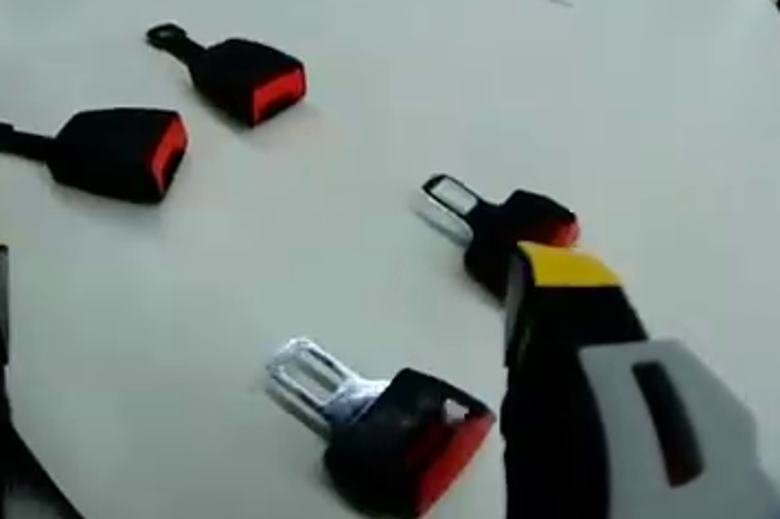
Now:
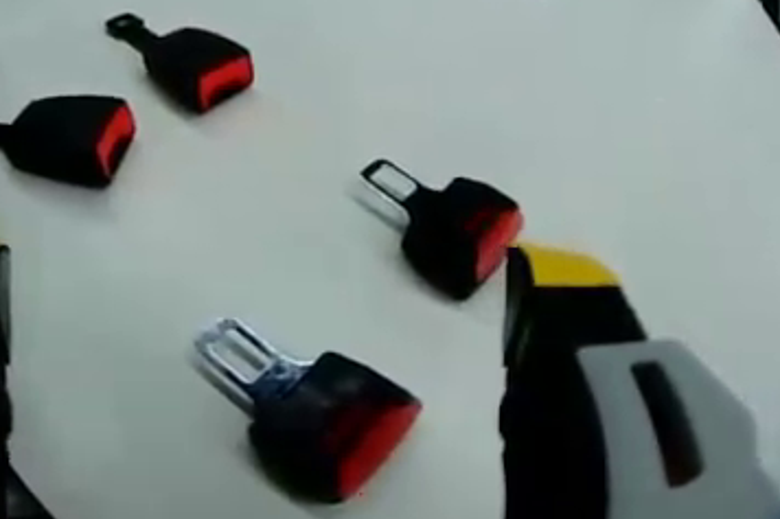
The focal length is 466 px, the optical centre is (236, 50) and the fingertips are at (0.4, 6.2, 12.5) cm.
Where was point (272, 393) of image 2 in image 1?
[348, 414]
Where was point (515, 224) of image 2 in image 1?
[573, 235]
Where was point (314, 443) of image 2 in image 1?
[394, 463]
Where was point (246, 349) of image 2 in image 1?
[319, 370]
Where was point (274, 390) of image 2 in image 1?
[350, 412]
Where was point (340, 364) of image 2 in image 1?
[418, 381]
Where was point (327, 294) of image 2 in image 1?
[393, 312]
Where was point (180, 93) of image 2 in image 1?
[231, 105]
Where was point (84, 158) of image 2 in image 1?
[135, 173]
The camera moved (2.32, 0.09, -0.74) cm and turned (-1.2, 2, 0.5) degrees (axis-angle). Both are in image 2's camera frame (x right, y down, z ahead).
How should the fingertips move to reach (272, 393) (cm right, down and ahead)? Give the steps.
In image 1: (348, 414)
Lens distortion: too large to triangulate
Estimated depth ≈ 13.4 cm
Right of the camera ≈ 1.3 cm
Down from the camera ≈ 12.3 cm
From the fingertips = (right, down, depth) - fingertips = (1.3, 12.3, 13.4) - (0.4, 6.2, 12.5) = (0.9, 6.1, 0.9) cm
If I closed now, would that point be between the fingertips? no
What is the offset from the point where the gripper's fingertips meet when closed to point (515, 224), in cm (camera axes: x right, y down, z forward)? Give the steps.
In image 1: (573, 235)
Lens distortion: too large to triangulate
Estimated depth ≈ 17.9 cm
Right of the camera ≈ 13.2 cm
Down from the camera ≈ 8.2 cm
From the fingertips = (right, down, depth) - fingertips = (13.2, 8.2, 17.9) - (0.4, 6.2, 12.5) = (12.8, 2.0, 5.4) cm
If I closed now, would that point be between the fingertips? no
